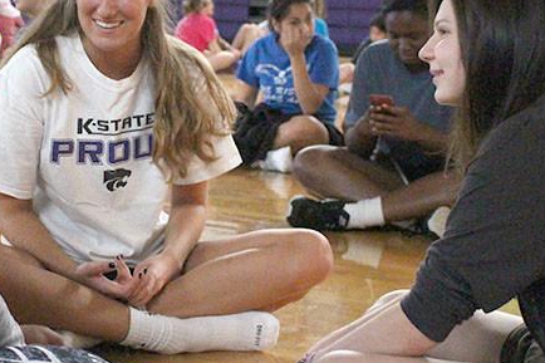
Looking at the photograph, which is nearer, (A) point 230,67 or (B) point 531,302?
(B) point 531,302

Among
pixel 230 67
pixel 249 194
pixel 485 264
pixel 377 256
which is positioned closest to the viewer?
pixel 485 264

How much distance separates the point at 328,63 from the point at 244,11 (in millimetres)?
8373

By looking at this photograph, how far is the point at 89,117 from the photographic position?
2761 millimetres

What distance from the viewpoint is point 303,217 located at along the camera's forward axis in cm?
445

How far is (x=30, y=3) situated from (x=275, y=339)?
5.73 feet

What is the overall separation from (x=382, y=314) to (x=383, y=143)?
2603 mm

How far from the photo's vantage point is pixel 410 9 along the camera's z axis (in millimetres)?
4063

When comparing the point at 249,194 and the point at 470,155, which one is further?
the point at 249,194

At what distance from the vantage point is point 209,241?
2.96 m

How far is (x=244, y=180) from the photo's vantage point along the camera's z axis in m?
5.71

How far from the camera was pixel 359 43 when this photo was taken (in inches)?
521

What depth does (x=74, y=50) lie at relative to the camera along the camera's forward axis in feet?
9.14

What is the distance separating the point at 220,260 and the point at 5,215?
519mm

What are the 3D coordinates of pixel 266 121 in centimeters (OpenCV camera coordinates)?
(-3, -30, 594)

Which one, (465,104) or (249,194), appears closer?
(465,104)

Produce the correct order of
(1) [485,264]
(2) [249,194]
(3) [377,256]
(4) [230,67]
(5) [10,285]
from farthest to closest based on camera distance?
(4) [230,67]
(2) [249,194]
(3) [377,256]
(5) [10,285]
(1) [485,264]

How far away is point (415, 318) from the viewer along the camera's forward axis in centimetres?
196

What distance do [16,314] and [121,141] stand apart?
47cm

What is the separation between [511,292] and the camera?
1886 mm

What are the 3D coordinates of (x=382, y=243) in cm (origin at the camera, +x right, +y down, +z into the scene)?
(39, 22, 431)

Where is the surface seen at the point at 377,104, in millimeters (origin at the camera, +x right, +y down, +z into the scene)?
(353, -260, 4064)

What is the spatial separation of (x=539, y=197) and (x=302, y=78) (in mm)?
3773
